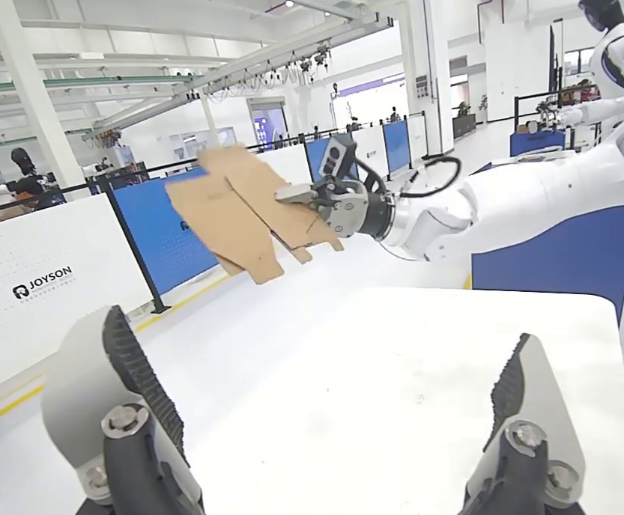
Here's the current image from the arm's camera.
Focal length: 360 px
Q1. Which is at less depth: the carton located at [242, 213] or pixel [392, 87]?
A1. carton located at [242, 213]

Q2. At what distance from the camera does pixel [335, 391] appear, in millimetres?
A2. 612

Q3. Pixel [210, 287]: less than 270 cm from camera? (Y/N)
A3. N.

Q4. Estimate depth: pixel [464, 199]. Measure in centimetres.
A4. 50

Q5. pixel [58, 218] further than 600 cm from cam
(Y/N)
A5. N.

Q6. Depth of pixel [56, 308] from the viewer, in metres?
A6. 2.56

